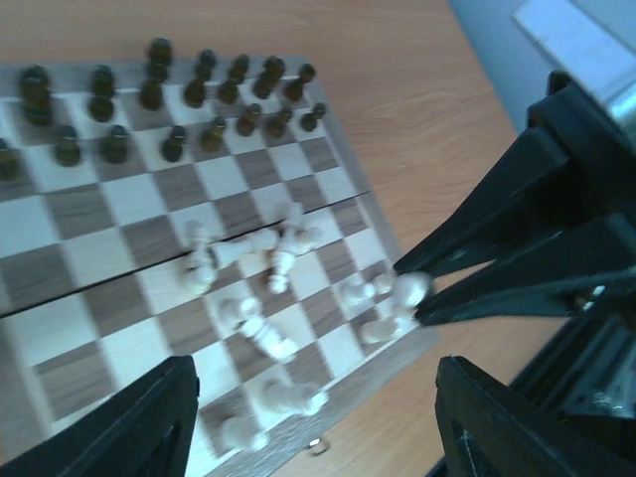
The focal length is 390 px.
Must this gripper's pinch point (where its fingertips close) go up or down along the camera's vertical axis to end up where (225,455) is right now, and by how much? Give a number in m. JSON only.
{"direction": "down", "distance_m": 0.090}

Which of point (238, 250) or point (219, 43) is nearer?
point (238, 250)

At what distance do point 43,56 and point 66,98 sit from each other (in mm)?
56

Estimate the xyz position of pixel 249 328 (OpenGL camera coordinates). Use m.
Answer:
(-0.039, -0.053, -0.236)

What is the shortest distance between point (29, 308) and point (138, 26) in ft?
0.769

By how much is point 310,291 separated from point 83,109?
0.190 metres

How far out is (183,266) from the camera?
24.2 centimetres

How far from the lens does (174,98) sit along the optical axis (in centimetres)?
27.6

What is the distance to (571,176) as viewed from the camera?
0.447 feet

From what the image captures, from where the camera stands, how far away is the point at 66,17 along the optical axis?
0.280 meters

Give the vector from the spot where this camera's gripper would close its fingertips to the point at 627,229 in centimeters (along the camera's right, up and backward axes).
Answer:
(9.3, 3.8, -1.9)

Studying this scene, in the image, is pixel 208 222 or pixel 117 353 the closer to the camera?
pixel 117 353

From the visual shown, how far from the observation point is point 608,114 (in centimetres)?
12.8

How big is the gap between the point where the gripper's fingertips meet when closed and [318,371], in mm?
181

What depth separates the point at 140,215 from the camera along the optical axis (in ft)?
0.784

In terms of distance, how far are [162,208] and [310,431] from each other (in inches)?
6.82

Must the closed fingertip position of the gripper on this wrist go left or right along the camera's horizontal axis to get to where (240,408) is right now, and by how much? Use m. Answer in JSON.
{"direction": "left", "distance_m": 0.045}

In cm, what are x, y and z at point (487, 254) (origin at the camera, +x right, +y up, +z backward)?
(8.0, -0.7, -17.8)

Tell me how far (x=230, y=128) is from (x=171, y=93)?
4.7cm

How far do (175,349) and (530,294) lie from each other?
0.186 m

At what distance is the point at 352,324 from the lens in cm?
29.3

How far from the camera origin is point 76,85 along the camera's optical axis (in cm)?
24.5

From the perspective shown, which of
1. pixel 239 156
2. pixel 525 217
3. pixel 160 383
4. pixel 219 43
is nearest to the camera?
pixel 160 383

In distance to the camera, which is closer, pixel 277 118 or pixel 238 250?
pixel 238 250

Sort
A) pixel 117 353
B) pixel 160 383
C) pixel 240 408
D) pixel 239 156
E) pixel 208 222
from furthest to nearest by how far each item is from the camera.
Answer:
pixel 239 156 > pixel 208 222 > pixel 240 408 > pixel 117 353 > pixel 160 383

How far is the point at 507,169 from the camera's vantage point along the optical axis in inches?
5.57

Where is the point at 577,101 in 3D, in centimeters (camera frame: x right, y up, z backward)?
(9.2, 4.8, -13.4)
